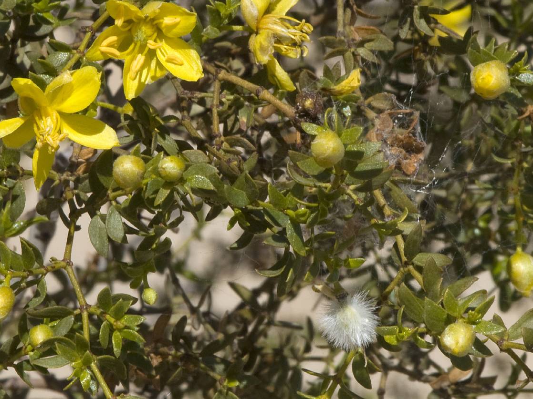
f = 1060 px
A straight line from the fuzzy white seed capsule at x=350, y=322 to the flower center at x=287, y=34 would be 5.0 centimetres long.
From the yellow flower at x=55, y=118 to the yellow petal at x=88, y=131 it is 0.6 centimetres.
Relative to the camera, the thin twig at x=252, y=89 sits at a depth of 17.6 centimetres.
Seen from the camera, the fuzzy white seed capsule at x=350, y=322 lies at a depth of 17.7 centimetres.
The yellow flower at x=55, y=118 sits 17.1 centimetres from the camera.
In this image, the depth of the flower center at x=287, y=34 is roughly 18.2 centimetres.
